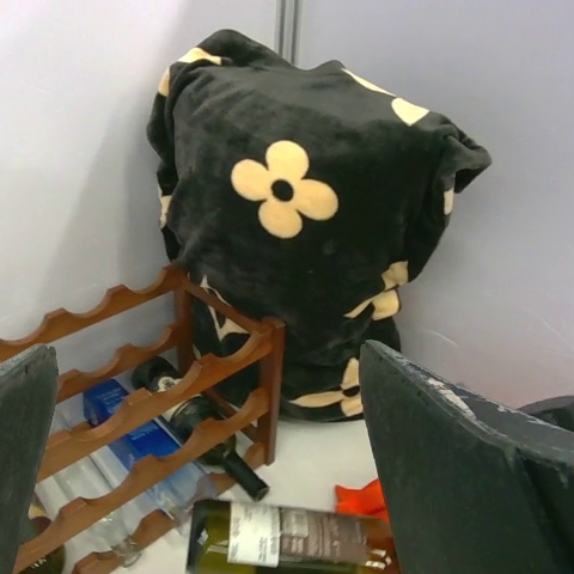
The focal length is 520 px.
The fingertips would draw even with the bottle at <284, 537> after a forward move of 4 centimeters.
To reach the bottle at <284, 537>, the hand has to go right.
From the end effector fingertips to the reddish-brown rack at <108, 429> it is 43 centimeters.
